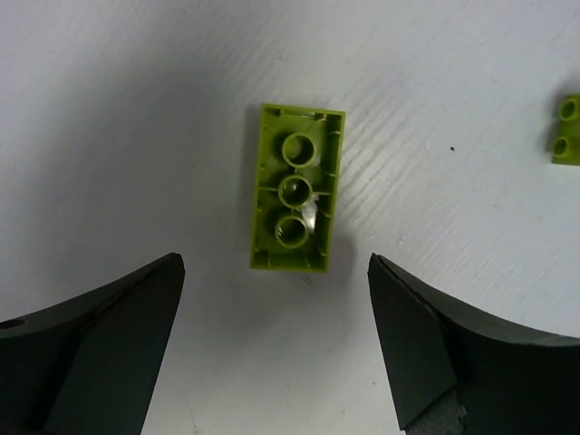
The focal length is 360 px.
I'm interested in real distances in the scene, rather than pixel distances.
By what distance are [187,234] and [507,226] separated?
5.98 inches

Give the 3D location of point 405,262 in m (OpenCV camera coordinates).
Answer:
(0.055, 0.019, 0.171)

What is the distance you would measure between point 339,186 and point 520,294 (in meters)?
0.111

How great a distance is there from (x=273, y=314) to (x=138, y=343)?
0.249 feet

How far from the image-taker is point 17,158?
147mm

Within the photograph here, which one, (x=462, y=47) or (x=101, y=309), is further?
(x=462, y=47)

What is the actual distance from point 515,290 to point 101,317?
18.6cm

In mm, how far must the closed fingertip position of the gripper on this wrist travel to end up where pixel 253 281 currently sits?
23

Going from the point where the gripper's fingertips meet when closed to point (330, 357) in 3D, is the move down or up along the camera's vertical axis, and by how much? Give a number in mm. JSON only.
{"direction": "down", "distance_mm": 52}

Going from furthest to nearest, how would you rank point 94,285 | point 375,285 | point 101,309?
point 94,285
point 375,285
point 101,309

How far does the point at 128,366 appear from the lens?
0.327 feet

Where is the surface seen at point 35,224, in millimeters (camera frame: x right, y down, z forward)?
(-111, 1, 153)

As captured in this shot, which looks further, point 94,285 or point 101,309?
point 94,285

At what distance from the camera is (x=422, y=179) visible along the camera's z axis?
6.38 inches

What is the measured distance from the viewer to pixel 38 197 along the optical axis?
15.1 centimetres

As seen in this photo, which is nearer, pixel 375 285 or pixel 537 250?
pixel 375 285

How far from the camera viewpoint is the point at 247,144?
15.3 centimetres

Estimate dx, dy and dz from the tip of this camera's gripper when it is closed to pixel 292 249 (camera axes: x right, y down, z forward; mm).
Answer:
(7, -5, 6)

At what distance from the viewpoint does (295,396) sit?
7.20 inches

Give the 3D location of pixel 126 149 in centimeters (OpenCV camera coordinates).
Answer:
(-6.9, -3.1, 15.0)

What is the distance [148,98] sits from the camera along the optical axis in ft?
0.478

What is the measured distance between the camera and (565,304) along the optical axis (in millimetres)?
183

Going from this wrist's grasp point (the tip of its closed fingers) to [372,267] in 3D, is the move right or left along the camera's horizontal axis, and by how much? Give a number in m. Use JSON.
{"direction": "right", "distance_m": 0.041}

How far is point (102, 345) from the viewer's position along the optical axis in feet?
0.283

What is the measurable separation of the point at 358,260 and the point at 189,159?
0.293ft

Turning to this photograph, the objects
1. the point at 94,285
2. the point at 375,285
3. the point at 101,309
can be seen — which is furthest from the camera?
the point at 94,285

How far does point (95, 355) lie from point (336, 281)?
11.1cm
